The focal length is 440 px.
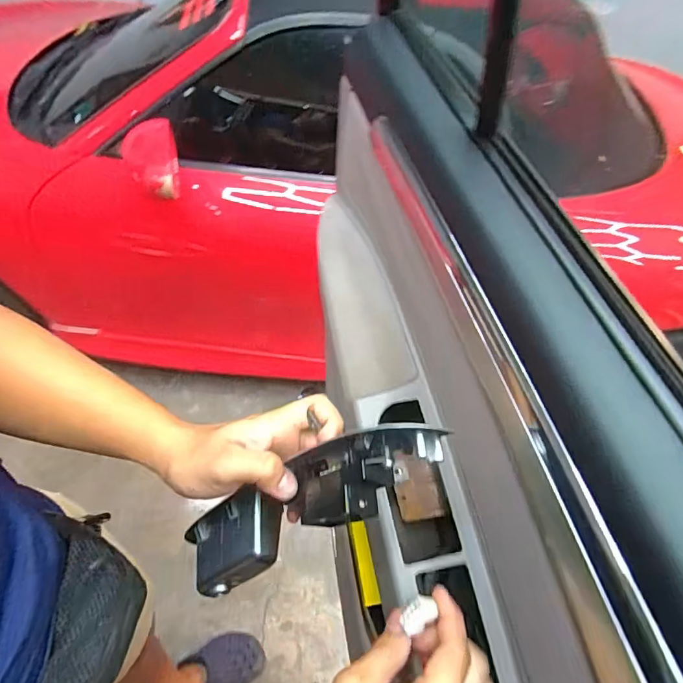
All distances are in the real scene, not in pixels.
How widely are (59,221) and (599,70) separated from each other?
1.594m

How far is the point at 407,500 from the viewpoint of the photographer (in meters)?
0.436

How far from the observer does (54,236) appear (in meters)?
1.281

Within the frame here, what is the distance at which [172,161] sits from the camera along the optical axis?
1016 mm

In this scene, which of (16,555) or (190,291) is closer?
(16,555)

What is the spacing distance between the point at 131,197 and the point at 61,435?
104.6 cm

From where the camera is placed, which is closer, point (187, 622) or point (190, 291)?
point (187, 622)

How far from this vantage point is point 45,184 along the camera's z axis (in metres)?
1.192

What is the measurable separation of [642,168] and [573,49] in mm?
396

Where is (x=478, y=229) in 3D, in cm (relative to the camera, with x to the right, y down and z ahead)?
(9.7, -8.0, 31.5)

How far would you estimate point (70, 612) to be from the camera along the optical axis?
15.59 inches

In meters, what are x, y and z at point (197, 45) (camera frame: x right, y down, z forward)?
(-0.333, -0.689, 1.031)

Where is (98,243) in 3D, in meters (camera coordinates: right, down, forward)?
(-0.719, -0.288, 1.311)

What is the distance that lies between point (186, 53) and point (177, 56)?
0.139ft

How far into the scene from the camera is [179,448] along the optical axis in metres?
0.331

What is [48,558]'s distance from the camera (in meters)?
0.385

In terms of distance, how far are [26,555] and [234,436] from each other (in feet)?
0.624

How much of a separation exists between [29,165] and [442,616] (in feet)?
4.629

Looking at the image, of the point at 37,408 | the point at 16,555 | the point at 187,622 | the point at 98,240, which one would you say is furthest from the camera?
the point at 98,240

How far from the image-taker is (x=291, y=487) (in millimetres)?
318

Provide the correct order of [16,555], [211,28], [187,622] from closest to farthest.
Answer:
[16,555] → [211,28] → [187,622]

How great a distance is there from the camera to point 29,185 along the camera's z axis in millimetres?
1201

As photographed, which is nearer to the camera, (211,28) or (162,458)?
(162,458)
